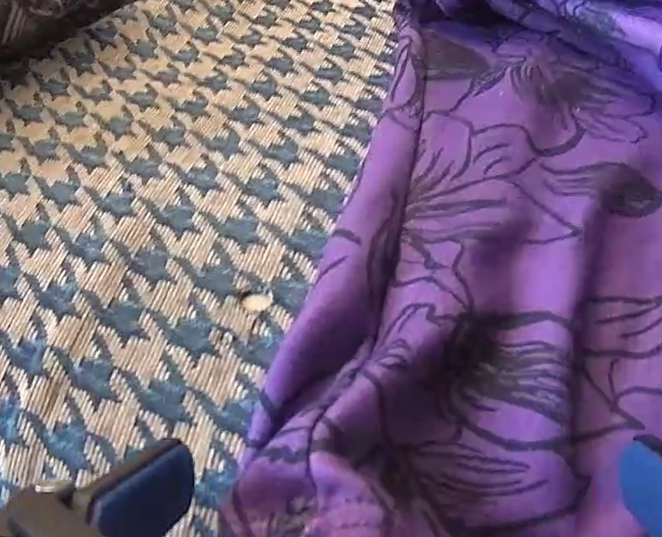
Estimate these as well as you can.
**Question:** Is the mattress located at (x=39, y=247) nearer the camera than point (x=3, y=15) is? Yes or no?
**Answer:** Yes.

**Question:** Compute the depth of the purple floral garment located at (x=614, y=211) in camera coordinates.
**Answer:** 222 mm.

**Question:** If you stretched a string from the purple floral garment located at (x=614, y=211) straight to the mattress located at (x=39, y=247), how long would it be?
**Answer:** 206 mm.

**Question:** depth of point (x=522, y=70)
**Answer:** 278 mm.

**Question:** What depth does the camera see point (x=315, y=349) at?
**Answer:** 180 mm.

**Question:** Distance of point (x=553, y=242) relative to point (x=522, y=70)?
**Answer:** 110 mm.

**Question:** What's the depth of point (x=506, y=345) in this frame?
**Answer:** 182 mm.

